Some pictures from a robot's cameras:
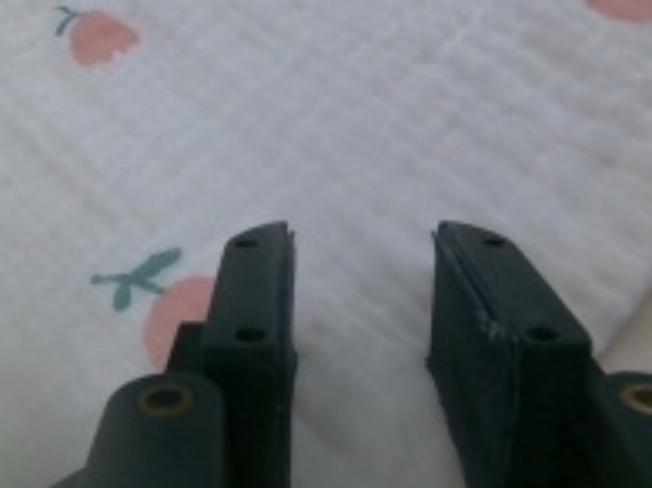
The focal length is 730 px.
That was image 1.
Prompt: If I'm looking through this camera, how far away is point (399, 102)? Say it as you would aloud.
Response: five inches

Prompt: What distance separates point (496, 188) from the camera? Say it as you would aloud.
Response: four inches

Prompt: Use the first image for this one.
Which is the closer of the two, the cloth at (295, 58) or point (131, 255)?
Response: point (131, 255)

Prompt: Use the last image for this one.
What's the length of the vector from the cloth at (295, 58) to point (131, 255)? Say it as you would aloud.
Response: two inches

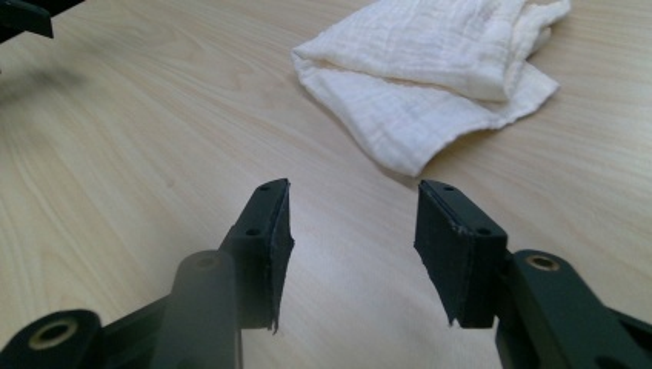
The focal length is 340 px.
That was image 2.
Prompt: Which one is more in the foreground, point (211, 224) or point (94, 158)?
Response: point (211, 224)

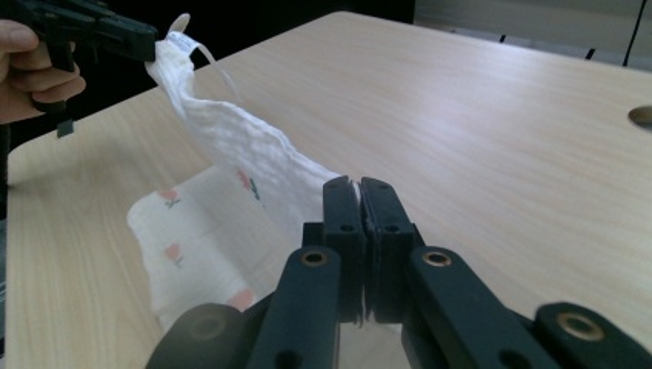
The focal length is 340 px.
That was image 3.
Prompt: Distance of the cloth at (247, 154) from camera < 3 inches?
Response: no

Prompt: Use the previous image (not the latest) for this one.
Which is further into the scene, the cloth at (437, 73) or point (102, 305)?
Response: the cloth at (437, 73)

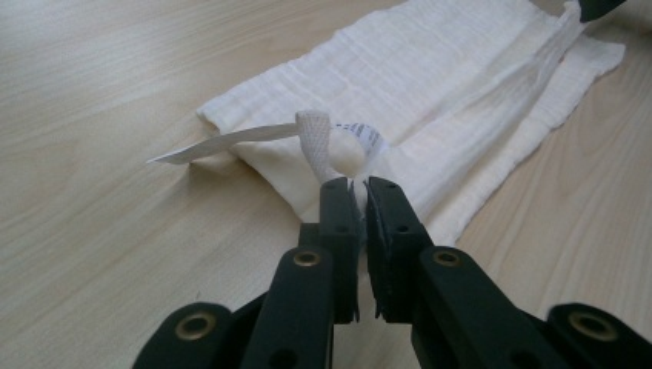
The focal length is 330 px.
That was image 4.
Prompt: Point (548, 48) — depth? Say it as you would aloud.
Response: nine inches

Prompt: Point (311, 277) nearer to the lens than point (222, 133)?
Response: yes

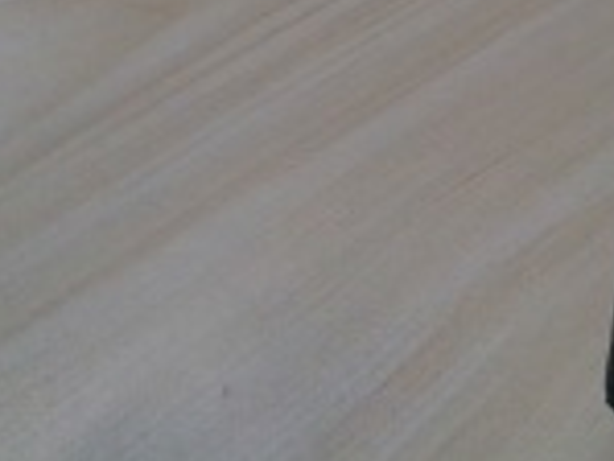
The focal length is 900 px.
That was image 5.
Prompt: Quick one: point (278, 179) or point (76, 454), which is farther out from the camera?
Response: point (278, 179)

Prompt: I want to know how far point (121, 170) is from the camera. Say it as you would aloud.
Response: seven inches

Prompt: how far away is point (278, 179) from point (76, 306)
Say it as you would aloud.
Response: two inches

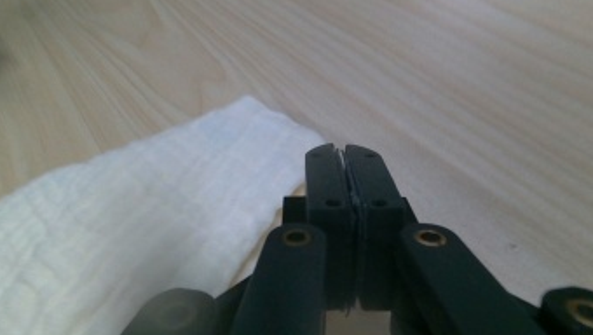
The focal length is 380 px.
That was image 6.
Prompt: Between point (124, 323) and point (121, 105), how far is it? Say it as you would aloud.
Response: four inches

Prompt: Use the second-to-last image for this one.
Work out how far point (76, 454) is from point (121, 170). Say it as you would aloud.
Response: two inches

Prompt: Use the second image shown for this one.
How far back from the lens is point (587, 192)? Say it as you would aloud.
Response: six inches

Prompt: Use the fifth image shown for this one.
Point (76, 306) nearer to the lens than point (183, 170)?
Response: yes

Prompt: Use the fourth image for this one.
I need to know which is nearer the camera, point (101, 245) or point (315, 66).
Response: point (101, 245)

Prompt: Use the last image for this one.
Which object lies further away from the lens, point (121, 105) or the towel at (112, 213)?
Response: point (121, 105)

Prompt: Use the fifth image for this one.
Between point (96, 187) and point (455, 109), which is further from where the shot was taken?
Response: point (455, 109)

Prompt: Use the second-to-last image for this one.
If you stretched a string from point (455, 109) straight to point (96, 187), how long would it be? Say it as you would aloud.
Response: three inches

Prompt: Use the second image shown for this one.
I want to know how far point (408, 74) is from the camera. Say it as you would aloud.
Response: eight inches

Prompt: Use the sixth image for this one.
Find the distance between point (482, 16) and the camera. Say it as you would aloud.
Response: six inches

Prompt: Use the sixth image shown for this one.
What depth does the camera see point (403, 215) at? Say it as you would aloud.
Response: three inches

